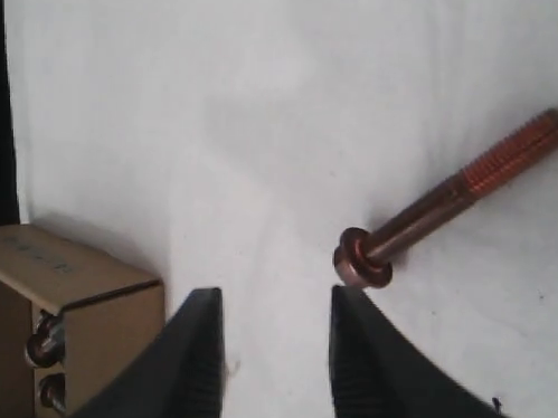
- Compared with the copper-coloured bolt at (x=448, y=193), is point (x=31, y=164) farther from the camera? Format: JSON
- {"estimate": true}
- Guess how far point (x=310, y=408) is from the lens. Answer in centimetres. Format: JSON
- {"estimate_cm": 21.6}
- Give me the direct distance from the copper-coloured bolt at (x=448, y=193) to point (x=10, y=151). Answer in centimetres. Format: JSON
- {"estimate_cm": 35.2}
